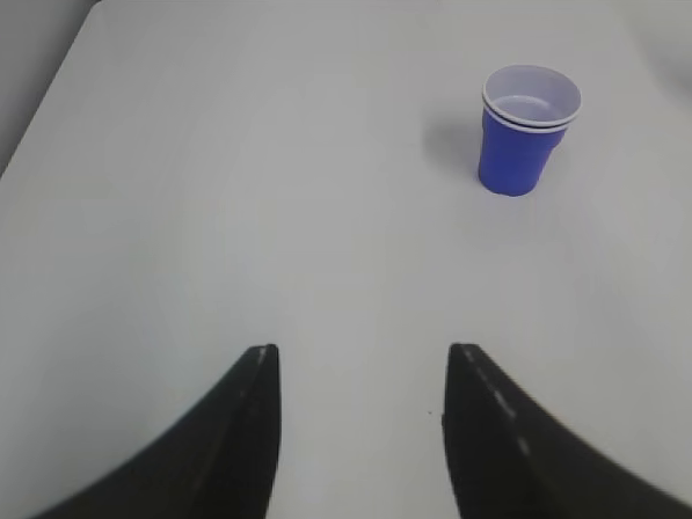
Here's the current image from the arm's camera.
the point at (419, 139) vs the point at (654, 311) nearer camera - the point at (654, 311)
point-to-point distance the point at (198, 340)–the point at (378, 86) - 31.2 cm
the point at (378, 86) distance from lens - 56.4 cm
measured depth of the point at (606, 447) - 35.2 cm
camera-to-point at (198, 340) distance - 40.0 cm
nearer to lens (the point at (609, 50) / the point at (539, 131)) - the point at (539, 131)
